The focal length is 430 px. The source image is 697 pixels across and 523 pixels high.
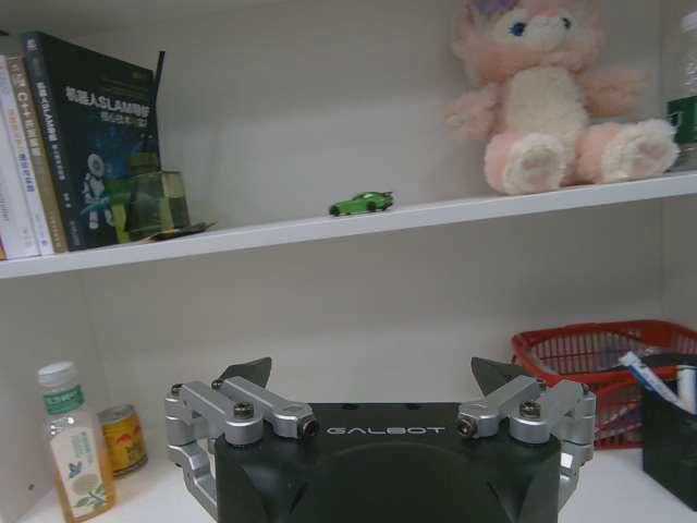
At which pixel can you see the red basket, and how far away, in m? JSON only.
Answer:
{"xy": [610, 353], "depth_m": 0.677}

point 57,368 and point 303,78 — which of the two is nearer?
point 57,368

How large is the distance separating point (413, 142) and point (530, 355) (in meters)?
0.36

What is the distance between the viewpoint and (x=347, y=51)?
2.117 feet

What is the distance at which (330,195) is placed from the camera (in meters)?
0.69

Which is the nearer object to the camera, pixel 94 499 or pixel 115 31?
pixel 94 499

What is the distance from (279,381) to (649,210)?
658mm

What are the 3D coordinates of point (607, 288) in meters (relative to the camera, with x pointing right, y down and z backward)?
(0.412, 0.033, -0.680)

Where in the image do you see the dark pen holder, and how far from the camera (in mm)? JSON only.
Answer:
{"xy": [670, 441], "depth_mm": 461}

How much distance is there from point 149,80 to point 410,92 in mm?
404

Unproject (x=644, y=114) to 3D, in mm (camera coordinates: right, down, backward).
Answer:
(428, -222, -616)

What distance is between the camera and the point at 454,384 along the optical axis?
0.72 metres

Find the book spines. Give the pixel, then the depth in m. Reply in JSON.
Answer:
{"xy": [22, 163], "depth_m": 0.522}

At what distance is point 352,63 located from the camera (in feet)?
2.13

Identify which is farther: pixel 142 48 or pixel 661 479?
pixel 142 48

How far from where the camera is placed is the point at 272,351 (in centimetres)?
73.9

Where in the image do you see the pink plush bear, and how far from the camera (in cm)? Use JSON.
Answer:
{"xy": [555, 98], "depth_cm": 51.1}

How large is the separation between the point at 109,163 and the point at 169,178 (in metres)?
0.09

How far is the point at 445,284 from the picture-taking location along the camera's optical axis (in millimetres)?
696

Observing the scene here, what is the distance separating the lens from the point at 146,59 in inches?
26.34

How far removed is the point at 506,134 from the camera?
0.50 m
